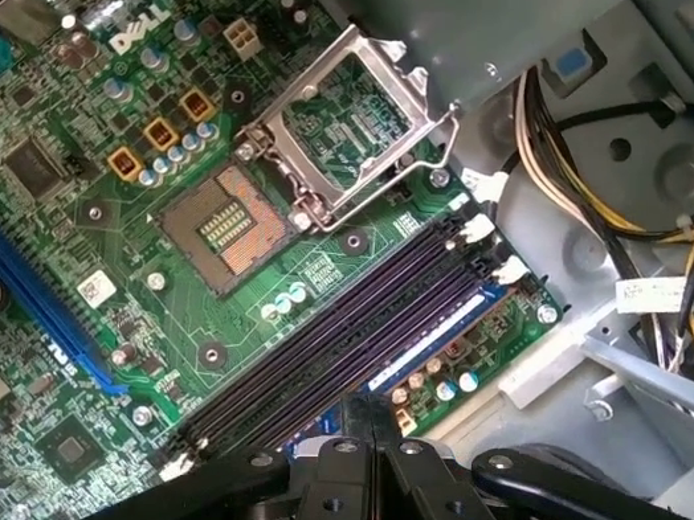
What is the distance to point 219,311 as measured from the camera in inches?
8.41

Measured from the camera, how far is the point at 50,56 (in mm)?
203

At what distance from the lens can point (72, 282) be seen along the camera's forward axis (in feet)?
0.689

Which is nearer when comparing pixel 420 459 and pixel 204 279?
pixel 420 459

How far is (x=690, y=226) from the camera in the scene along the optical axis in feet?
0.649

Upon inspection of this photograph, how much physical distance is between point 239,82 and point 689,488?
0.220 meters

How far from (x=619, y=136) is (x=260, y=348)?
17.7 centimetres

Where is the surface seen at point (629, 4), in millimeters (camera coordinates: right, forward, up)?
(120, 222, 109)

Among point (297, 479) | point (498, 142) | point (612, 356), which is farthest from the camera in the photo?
point (498, 142)

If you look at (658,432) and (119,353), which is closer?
(119,353)

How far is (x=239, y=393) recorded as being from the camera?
8.29 inches

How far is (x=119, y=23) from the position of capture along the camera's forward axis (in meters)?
0.203

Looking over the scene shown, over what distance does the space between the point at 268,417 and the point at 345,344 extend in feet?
0.141

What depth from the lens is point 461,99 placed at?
6.96 inches

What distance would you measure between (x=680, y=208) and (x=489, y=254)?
96 mm

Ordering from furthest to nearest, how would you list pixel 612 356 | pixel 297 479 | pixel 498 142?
pixel 498 142 > pixel 612 356 > pixel 297 479

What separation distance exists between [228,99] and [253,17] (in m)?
0.034

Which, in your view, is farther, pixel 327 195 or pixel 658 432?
pixel 658 432

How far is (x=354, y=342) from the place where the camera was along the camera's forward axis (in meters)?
0.211

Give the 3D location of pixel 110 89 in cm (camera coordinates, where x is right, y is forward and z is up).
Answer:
(-9.1, 19.6, 6.6)

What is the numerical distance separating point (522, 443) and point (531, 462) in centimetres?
14.2

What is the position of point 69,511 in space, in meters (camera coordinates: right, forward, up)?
(-0.117, 0.217, -0.106)

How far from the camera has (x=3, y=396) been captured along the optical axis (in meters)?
0.211
